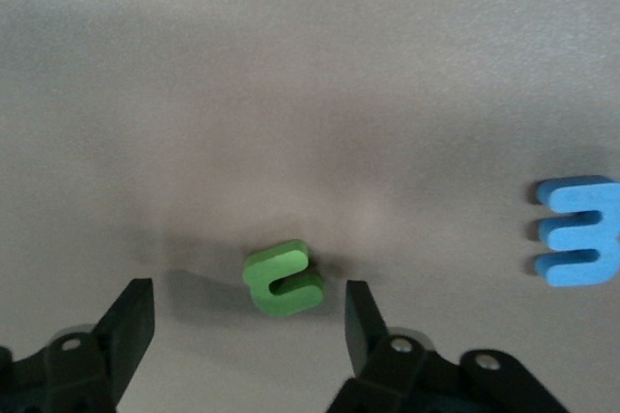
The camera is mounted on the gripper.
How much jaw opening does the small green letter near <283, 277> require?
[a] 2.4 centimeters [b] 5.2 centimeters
a
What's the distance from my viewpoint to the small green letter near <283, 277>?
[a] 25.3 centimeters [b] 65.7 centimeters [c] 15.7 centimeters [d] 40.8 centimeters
c
